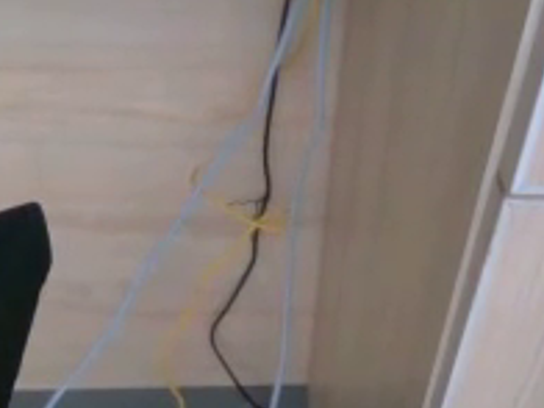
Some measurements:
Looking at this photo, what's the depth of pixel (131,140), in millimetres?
approximately 979 mm
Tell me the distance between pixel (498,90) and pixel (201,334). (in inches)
approximately 33.9 in
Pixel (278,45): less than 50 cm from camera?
no
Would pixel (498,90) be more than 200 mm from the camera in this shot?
yes
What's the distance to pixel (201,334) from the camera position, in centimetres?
approximately 119.1 cm
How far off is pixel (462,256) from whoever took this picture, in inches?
approximately 16.9 in
